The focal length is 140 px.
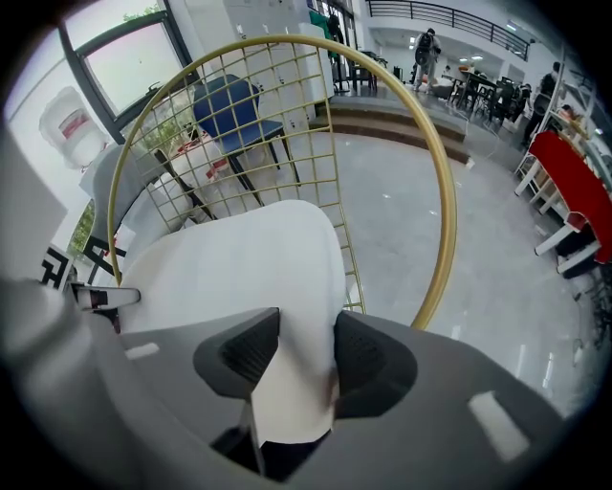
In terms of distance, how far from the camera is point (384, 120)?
122.0cm

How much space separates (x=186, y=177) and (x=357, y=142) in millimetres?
1540

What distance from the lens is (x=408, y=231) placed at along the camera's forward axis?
656 mm

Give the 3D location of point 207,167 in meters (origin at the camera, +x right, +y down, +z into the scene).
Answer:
(-0.784, -0.573, 0.941)

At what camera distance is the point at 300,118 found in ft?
4.292

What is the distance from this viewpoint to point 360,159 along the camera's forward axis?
1.038 metres

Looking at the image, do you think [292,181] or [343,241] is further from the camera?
[292,181]

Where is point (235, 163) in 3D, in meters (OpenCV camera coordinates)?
(-0.367, -0.403, 0.659)

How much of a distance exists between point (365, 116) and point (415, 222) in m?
1.491

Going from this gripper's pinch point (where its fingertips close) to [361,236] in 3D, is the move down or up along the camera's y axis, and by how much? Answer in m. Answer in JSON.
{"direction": "up", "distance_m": 0.070}

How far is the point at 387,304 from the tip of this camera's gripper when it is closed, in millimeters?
576

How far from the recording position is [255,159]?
1.318 metres

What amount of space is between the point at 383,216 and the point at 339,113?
5.215 ft

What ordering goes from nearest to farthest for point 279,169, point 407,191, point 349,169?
point 407,191 → point 349,169 → point 279,169

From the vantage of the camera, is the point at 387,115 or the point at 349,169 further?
the point at 387,115

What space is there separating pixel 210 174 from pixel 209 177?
2.4 cm

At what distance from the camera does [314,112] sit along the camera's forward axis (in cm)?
143.7

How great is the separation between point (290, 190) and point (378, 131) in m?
1.121

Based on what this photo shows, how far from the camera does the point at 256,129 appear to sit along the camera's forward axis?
2.288ft

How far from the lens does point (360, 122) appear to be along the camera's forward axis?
4.110 feet

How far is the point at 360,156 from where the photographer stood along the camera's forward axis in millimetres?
1062

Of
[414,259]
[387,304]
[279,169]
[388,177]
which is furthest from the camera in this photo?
[279,169]

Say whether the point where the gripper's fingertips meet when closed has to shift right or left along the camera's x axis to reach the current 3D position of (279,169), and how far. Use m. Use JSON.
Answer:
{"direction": "left", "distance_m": 0.218}

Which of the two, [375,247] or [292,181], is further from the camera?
[292,181]

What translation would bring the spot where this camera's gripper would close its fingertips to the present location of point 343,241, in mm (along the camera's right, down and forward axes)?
(196, -46, 602)

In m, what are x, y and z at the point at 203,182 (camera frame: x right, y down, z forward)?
(-0.828, -0.467, 0.972)

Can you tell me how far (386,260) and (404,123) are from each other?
1.623 meters
